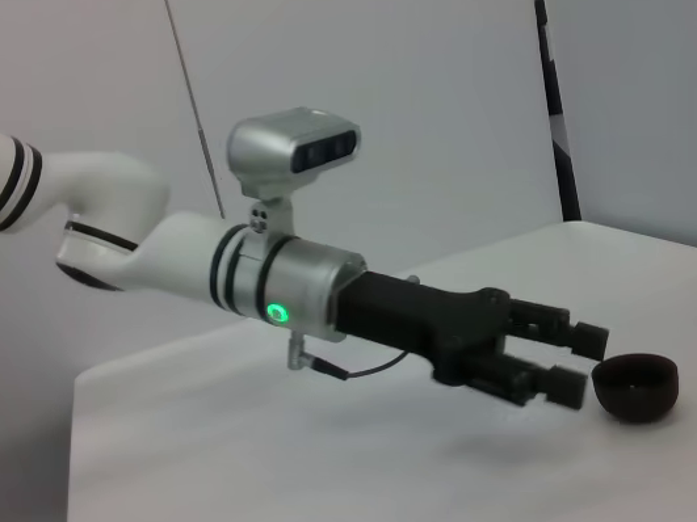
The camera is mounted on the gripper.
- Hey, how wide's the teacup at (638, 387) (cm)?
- roughly 4.8 cm
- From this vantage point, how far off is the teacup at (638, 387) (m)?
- roughly 0.502 m
